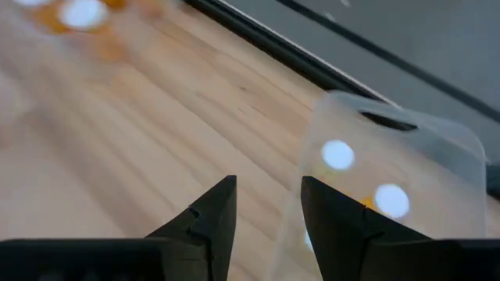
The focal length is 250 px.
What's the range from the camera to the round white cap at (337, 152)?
0.219m.
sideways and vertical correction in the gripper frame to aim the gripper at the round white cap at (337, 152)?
Right 0.067m; down 0.030m.
